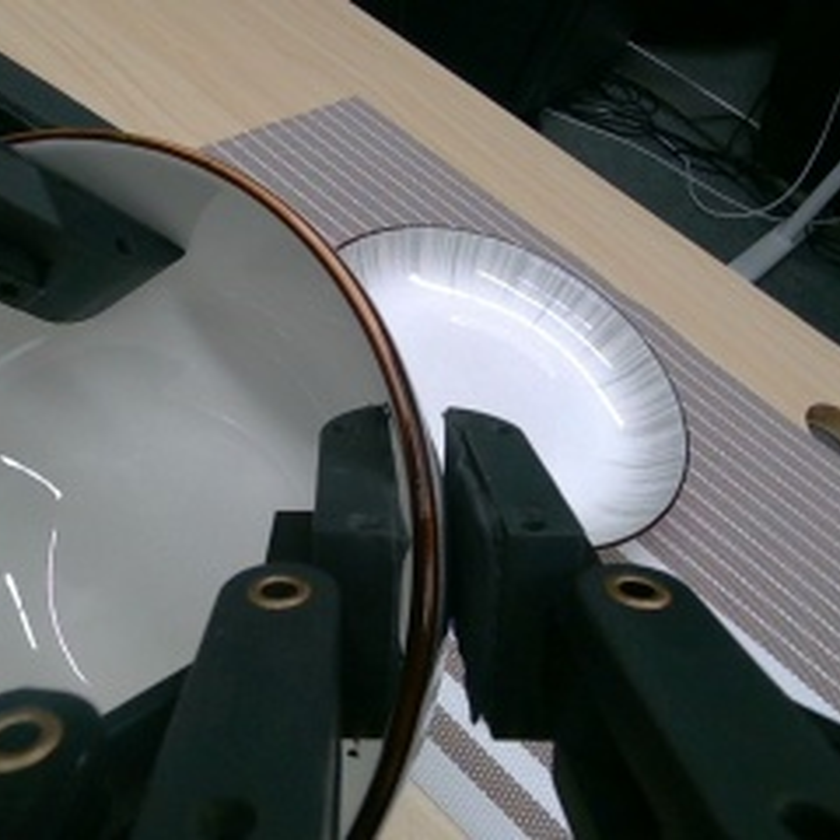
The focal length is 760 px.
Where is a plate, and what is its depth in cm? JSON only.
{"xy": [523, 348], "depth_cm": 38.0}
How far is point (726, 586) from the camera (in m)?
0.331
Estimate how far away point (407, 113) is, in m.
0.510
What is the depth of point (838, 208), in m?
1.833
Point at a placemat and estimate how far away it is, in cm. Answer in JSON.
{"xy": [810, 561], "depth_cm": 35.7}
